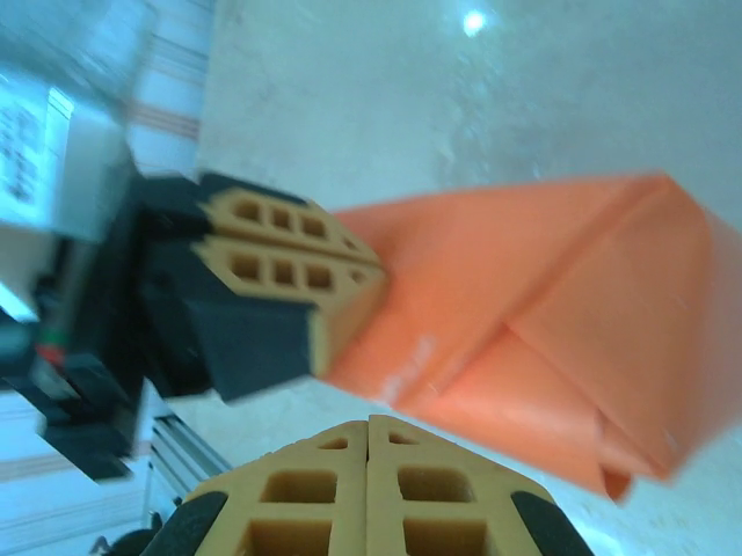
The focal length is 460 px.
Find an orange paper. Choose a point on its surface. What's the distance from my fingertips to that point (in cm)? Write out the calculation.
Where the fingertips would meet: at (371, 439), depth ≈ 9.4 cm
Orange paper: at (558, 324), depth ≈ 11.3 cm
Ahead = object depth − fingertip depth = 11.3 − 9.4 = 1.9 cm
Right of the fingertips ≈ 4.7 cm
Down from the fingertips ≈ -2.1 cm
Distance = √(ahead² + right² + down²) = √(1.9² + 4.7² + (-2.1)²) = 5.5 cm
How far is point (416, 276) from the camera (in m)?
0.15
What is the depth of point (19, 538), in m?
0.64
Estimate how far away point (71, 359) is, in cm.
10.2
